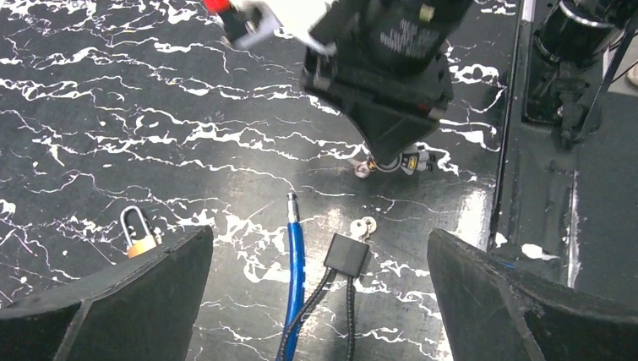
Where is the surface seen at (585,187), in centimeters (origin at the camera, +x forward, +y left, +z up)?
(33.3, -24.8, -0.6)

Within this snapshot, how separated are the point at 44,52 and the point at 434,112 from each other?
1.747ft

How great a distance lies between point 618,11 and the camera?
0.286 m

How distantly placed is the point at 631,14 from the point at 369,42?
23.0 cm

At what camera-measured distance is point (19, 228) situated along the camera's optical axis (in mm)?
402

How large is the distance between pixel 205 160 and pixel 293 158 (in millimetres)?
98

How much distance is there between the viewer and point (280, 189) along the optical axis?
37.5 centimetres

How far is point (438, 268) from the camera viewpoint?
0.445ft

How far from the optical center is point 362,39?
21.9cm

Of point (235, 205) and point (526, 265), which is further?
point (235, 205)

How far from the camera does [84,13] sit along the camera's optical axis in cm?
51.7

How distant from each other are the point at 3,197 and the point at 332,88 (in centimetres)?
42.3

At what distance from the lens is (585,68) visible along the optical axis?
0.364 metres

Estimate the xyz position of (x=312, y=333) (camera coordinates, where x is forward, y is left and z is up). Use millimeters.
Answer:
(319, 6, -136)

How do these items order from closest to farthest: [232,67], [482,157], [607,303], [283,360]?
[607,303] → [283,360] → [482,157] → [232,67]

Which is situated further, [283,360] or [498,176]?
[498,176]

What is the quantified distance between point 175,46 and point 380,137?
0.325 meters

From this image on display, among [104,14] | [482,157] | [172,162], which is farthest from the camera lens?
[104,14]

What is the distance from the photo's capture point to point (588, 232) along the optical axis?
1.044 feet

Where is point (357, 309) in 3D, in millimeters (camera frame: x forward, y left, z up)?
(322, -35, -115)

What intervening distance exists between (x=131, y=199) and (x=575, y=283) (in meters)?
0.437

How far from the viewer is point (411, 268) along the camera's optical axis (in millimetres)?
329

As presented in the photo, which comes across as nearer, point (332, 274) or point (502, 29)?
point (332, 274)
